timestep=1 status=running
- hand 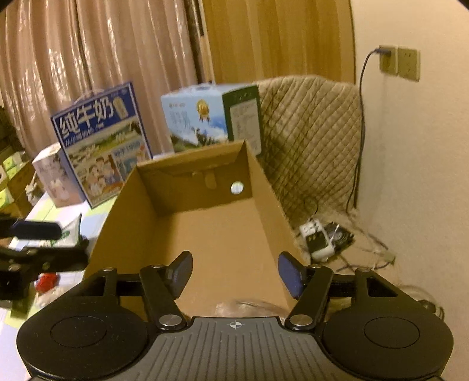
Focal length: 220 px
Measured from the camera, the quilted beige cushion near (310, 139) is 696 millimeters away.
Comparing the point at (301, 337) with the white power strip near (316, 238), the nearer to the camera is the point at (301, 337).
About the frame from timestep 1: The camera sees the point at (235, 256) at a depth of 344 millimeters.
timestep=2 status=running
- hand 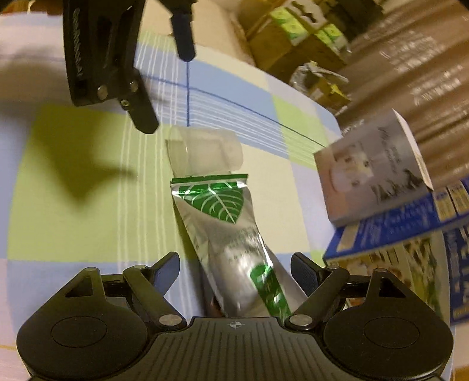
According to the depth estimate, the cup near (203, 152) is 227 millimeters from the camera.
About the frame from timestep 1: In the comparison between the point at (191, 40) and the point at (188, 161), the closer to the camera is the point at (188, 161).
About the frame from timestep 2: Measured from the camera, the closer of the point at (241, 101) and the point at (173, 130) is the point at (173, 130).
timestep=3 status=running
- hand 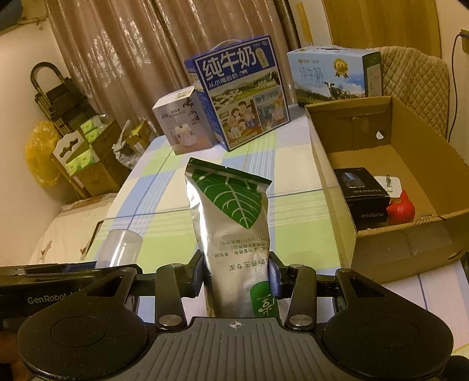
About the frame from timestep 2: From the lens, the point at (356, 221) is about 338 millimeters away.
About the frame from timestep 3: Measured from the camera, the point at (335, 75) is 511 millimeters away.
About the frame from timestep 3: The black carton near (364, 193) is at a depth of 273 millimeters.
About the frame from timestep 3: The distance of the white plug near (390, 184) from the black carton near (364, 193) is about 102 millimeters.
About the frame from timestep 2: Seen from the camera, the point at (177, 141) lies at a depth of 211 millimeters.
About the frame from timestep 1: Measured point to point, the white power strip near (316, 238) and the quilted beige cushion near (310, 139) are 318 millimeters apart.
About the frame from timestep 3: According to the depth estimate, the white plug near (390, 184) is 318 millimeters from the camera.
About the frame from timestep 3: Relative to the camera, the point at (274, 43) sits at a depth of 1222 millimeters.
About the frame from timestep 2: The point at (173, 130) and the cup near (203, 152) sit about 38 millimeters from each other.
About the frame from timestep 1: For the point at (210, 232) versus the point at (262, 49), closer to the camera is the point at (210, 232).
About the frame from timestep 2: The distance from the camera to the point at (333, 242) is 325 millimeters.
